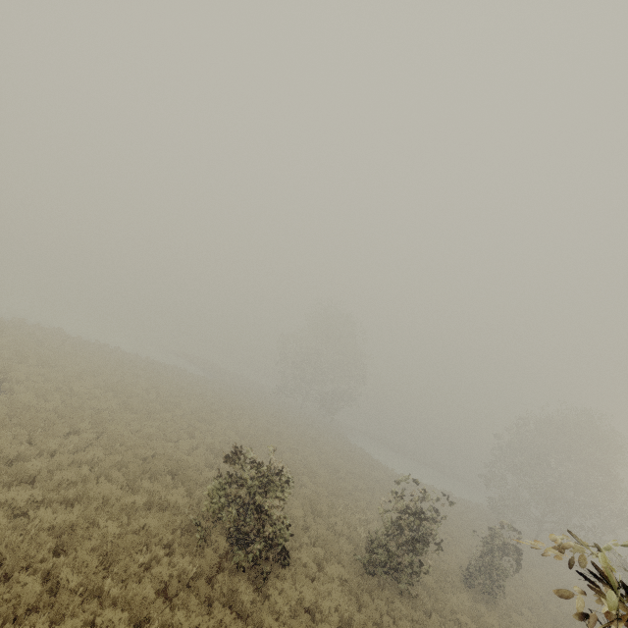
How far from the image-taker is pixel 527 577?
65.1ft

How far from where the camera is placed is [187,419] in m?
19.3

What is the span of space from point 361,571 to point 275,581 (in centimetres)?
434

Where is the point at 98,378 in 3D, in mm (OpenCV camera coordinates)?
(-13161, 3927, 19188)

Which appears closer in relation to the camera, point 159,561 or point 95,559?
point 95,559

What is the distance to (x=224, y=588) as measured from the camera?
7.80 m

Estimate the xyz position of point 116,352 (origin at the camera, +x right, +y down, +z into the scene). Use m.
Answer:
(-17.76, 3.48, 28.20)

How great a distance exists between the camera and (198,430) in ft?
56.9

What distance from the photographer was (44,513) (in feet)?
24.7

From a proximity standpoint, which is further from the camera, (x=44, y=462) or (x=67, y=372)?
(x=67, y=372)

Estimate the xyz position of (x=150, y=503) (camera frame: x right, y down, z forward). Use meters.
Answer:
(-5.23, 6.08, 10.05)

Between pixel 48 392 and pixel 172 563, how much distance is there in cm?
1036

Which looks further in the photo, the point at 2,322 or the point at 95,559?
the point at 2,322

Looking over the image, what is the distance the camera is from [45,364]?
17.0m

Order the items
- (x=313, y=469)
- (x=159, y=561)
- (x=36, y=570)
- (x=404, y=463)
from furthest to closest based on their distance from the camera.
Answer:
(x=404, y=463)
(x=313, y=469)
(x=159, y=561)
(x=36, y=570)

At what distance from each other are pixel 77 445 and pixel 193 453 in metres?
4.90

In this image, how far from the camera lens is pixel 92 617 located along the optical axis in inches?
231

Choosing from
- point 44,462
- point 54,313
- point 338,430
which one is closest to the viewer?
point 44,462

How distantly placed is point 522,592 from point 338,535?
10.7 m

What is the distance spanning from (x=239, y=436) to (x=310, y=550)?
1113cm

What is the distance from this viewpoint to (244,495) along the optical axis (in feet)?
29.3

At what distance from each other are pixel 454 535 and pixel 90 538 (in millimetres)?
24187

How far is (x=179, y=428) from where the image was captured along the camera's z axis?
682 inches
